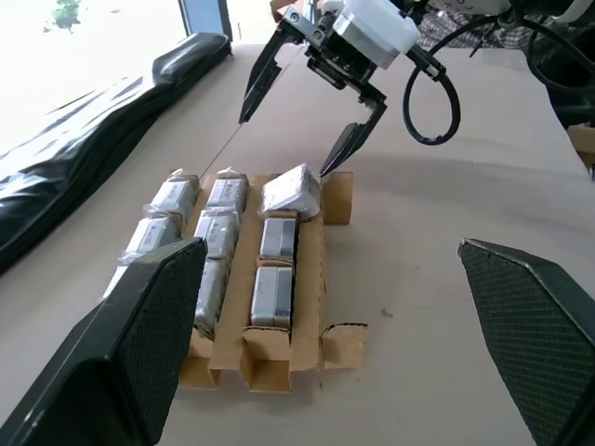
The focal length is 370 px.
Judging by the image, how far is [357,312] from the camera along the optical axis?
0.251 meters

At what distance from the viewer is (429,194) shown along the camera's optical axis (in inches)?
13.39

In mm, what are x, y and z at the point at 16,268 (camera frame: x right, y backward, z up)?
(-236, -301, -36)

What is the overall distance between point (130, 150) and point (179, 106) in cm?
12.2

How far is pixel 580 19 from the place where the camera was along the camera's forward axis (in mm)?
263

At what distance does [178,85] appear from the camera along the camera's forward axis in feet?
1.694

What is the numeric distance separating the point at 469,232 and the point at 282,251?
16.4 cm

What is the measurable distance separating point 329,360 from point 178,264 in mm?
156

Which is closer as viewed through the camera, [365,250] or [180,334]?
[180,334]

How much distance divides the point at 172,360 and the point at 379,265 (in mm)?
224

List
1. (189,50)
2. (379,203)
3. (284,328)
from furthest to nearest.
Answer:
(189,50) → (379,203) → (284,328)

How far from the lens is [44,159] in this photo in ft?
1.191

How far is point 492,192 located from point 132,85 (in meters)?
0.457

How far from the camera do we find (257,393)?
0.211 metres

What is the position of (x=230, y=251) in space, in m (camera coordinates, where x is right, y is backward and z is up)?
(-0.045, -0.241, -0.018)

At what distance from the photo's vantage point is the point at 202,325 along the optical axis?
201 mm

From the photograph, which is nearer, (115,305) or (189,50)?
(115,305)

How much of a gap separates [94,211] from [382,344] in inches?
11.60

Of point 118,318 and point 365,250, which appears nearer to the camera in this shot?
point 118,318

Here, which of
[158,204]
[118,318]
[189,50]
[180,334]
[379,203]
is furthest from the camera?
[189,50]

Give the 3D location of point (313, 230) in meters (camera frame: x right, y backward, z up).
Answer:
(0.011, -0.263, -0.004)

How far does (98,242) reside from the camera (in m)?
0.320

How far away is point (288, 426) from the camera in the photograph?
0.196m
